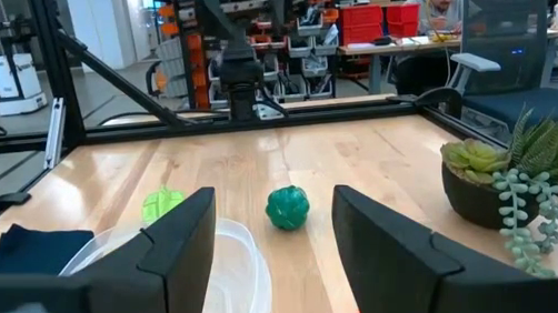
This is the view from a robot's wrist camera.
Along the tool axis, the potted plant at pixel [501, 182] sits beyond the tool tip by 209mm.
The horizontal offset in the image from the tool tip to the potted plant at pixel [501, 182] is 241mm to the right.
